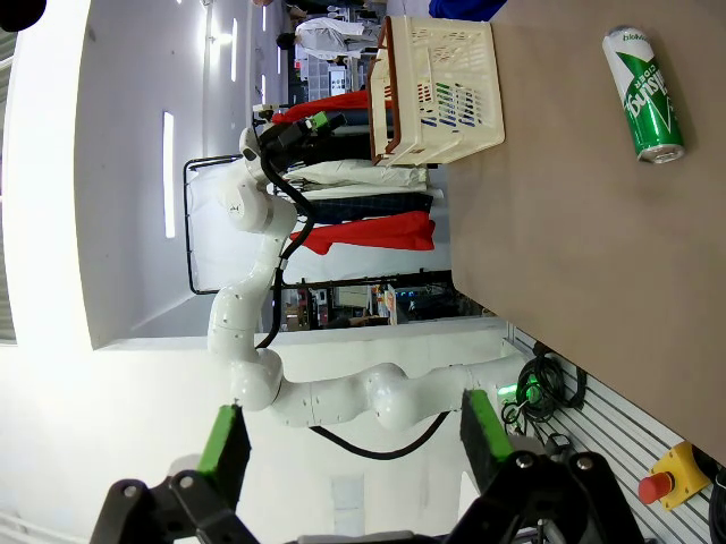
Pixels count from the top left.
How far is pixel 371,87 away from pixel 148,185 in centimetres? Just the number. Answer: 254
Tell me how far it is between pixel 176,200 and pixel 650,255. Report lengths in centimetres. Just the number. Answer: 381
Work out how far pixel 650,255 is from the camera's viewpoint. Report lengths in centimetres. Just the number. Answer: 36
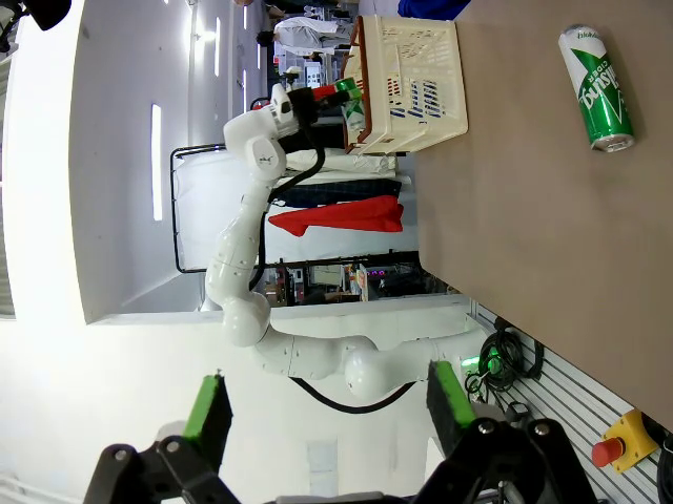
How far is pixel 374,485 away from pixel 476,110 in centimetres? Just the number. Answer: 216
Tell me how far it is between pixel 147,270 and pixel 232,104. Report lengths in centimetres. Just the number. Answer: 443
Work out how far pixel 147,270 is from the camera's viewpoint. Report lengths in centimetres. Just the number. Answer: 300
